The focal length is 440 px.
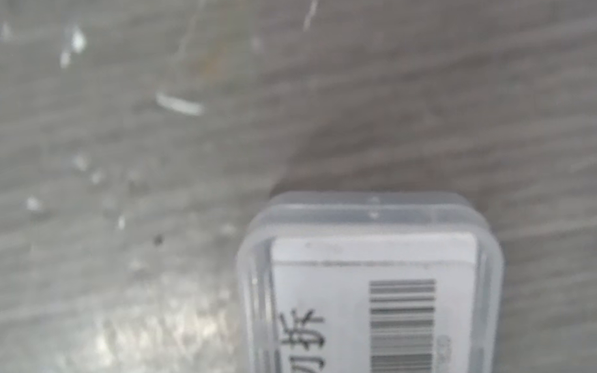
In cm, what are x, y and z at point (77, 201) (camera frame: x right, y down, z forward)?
(-3.8, 0.3, 8.5)

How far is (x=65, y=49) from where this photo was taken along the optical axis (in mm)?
77

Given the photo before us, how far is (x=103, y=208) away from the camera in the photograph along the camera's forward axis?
8.5cm

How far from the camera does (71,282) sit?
9.1 cm

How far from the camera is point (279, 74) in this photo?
7.3 centimetres

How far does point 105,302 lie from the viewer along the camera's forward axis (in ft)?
0.30

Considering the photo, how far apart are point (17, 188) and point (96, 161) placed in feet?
0.05

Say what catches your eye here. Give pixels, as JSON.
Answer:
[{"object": "clear plastic box", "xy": [372, 344]}]

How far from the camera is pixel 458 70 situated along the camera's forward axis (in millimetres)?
68

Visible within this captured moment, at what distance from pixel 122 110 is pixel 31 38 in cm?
1.6

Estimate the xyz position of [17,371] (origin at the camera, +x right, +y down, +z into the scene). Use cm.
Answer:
(-5.6, 3.5, 9.9)

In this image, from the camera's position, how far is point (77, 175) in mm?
83

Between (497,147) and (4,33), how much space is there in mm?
81

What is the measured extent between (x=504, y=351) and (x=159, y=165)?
74mm

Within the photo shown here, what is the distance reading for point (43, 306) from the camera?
0.09 m
